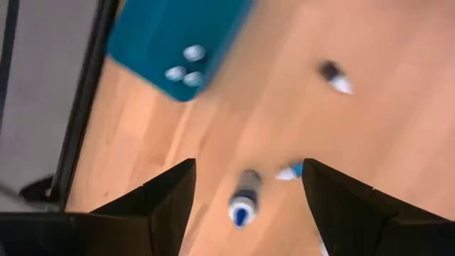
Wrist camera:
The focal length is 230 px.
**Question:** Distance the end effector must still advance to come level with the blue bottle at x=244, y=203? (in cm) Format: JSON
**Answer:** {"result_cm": 11.6}

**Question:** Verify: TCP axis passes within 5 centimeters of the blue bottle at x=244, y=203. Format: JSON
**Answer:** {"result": false}

